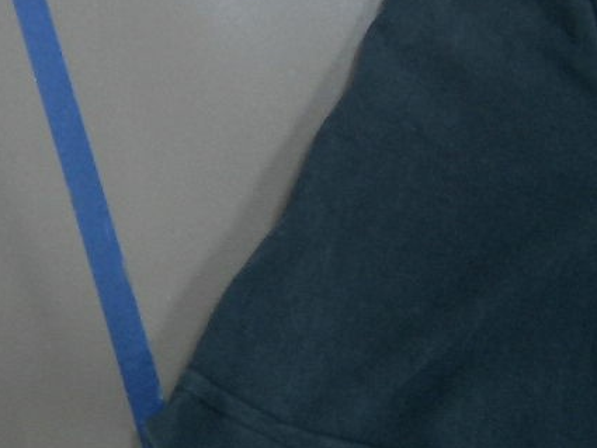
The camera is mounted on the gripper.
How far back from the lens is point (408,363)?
Roughly 21.7 cm
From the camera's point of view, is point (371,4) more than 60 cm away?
No
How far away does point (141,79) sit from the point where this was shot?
Roughly 20.6 cm
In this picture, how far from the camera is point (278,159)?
Roughly 21.7 cm
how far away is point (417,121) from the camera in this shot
Roughly 23.3 cm
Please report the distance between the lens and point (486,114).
Roughly 24.0 cm
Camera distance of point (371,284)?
Roughly 21.8 cm
